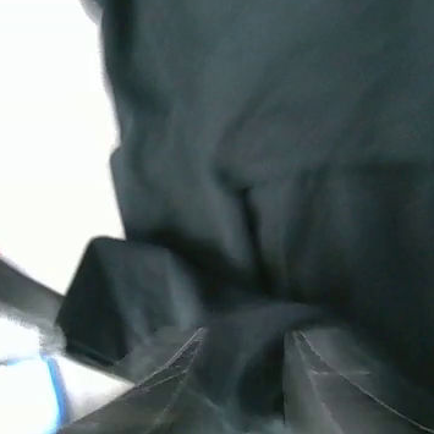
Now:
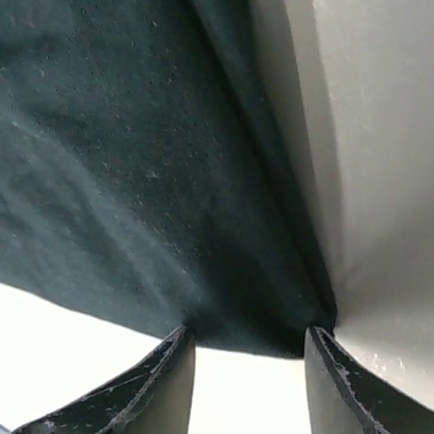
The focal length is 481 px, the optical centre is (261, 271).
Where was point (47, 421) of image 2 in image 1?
on the gripper
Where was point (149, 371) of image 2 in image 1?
on the gripper
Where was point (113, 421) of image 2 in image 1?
on the gripper
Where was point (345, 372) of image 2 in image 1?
on the gripper
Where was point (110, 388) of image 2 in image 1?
on the gripper
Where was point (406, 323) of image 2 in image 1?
out of view
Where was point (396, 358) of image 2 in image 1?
out of view
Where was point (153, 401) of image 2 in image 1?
on the gripper
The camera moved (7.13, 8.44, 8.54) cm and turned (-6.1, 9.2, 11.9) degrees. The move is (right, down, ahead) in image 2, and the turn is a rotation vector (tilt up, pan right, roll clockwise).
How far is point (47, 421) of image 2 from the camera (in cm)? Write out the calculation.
In image 1: it moves with the camera, so can't triangulate
Depth ≈ 7.8 cm
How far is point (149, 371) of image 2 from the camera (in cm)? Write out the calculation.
In image 1: it moves with the camera, so can't triangulate
Depth ≈ 10.4 cm
